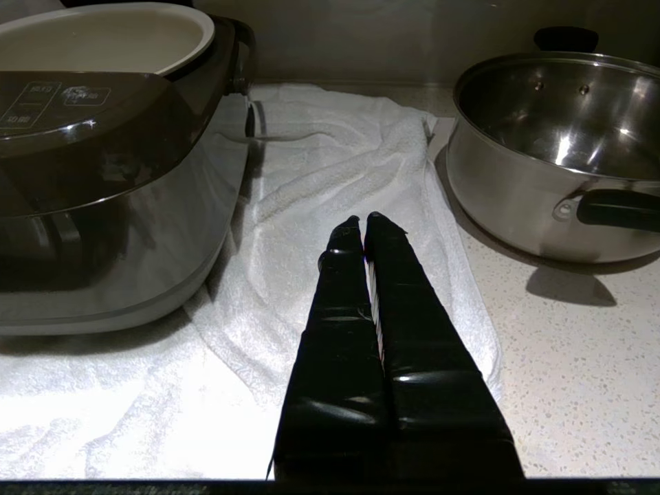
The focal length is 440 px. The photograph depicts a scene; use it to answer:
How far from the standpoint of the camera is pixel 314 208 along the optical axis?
18.09 inches

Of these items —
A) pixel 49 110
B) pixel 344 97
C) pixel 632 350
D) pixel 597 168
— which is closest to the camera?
pixel 49 110

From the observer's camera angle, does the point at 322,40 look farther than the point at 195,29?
Yes

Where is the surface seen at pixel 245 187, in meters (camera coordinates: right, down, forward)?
(-0.092, -0.065, 0.482)

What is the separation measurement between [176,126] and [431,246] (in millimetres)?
259

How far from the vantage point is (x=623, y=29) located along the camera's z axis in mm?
544

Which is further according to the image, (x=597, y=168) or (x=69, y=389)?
(x=597, y=168)

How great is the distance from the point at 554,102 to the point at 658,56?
18.4cm

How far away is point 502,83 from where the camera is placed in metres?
0.491

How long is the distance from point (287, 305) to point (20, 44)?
359mm

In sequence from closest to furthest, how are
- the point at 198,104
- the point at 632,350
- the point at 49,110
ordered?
the point at 49,110 < the point at 198,104 < the point at 632,350

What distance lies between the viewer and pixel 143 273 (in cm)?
28.8

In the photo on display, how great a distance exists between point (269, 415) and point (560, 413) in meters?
0.213

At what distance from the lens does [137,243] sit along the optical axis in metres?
0.273

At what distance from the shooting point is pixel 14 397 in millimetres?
320

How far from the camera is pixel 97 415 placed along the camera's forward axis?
31.1 centimetres

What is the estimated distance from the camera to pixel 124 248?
10.63 inches

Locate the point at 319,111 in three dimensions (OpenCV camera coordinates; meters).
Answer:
(-0.013, -0.175, 0.571)

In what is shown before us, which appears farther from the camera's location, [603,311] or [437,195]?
[437,195]

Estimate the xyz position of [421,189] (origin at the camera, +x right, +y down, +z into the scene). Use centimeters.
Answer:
(10.1, -6.3, 48.4)

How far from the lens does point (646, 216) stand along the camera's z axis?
29.5 centimetres

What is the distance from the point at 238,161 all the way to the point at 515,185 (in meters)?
0.244

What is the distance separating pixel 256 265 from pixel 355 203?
132 millimetres
